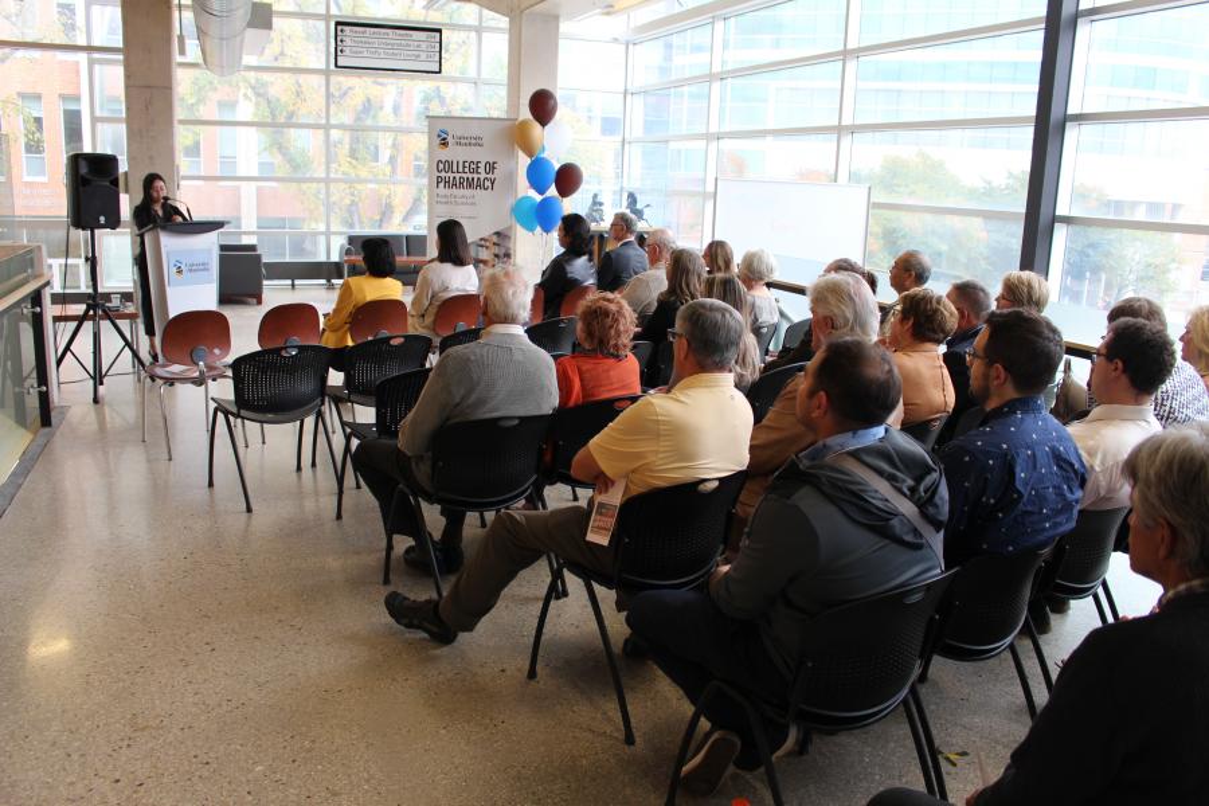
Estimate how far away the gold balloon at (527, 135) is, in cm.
965.6
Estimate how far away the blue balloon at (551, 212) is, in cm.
988.3
